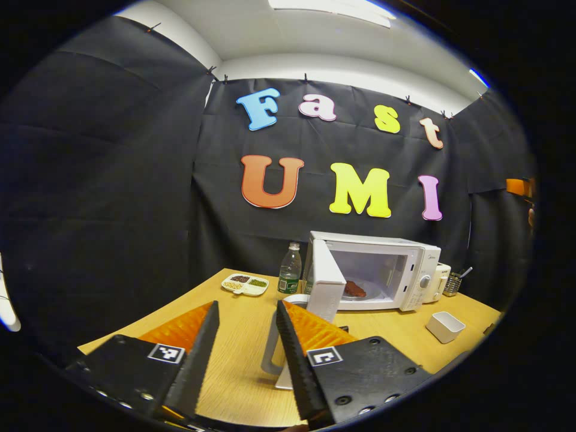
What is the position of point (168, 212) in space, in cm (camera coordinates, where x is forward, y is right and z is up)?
(70.8, -50.6, 1.8)

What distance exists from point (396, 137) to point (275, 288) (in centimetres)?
112.8

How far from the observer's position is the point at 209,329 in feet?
0.31

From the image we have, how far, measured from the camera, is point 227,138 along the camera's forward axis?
89.8 centimetres

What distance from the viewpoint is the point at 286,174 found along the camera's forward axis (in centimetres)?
91.3

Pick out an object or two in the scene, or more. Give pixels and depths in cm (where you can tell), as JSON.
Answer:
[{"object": "white microwave", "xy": [402, 270], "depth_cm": 46.2}, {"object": "utensil holder", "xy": [453, 282]}, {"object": "door handle", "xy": [270, 354]}, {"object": "water bottle", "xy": [288, 275]}, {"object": "sectioned dish", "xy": [246, 284], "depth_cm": 58.5}, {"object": "small white bowl", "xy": [445, 327]}]

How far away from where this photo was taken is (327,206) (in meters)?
0.91

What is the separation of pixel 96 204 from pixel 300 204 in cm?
86.1

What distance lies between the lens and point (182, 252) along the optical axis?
30.37 inches

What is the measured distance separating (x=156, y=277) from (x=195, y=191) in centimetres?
49.9

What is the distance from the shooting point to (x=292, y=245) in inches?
20.31

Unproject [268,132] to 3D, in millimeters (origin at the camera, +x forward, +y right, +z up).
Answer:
(933, -88, 507)

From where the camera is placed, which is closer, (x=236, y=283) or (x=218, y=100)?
(x=236, y=283)

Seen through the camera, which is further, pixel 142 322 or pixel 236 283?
pixel 236 283

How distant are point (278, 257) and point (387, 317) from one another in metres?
0.57

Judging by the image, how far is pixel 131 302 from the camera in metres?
0.51

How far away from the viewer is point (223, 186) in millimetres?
864

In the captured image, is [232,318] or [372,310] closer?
[232,318]
